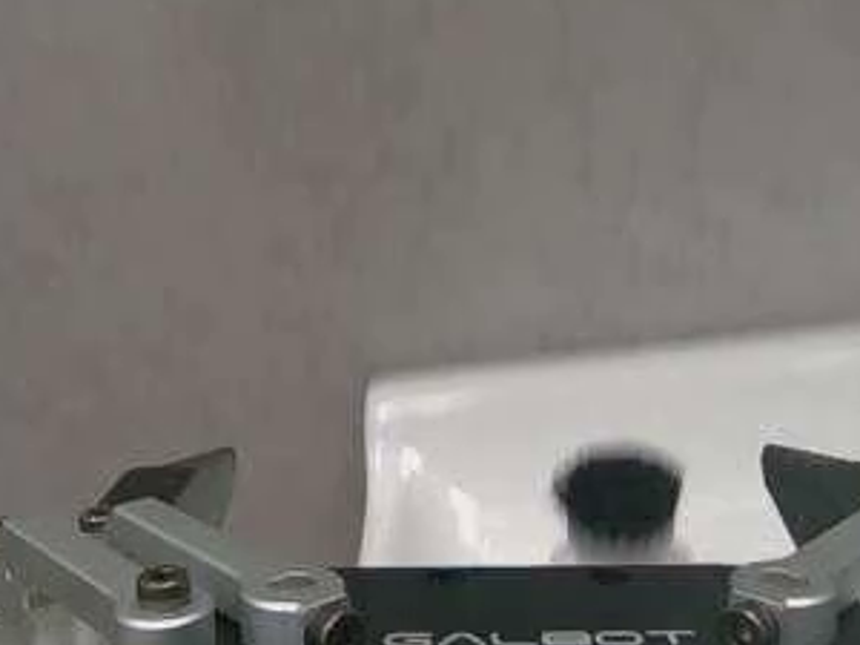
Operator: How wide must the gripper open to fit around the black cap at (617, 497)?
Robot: 0.030 m
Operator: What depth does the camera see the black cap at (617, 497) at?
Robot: 0.274 m
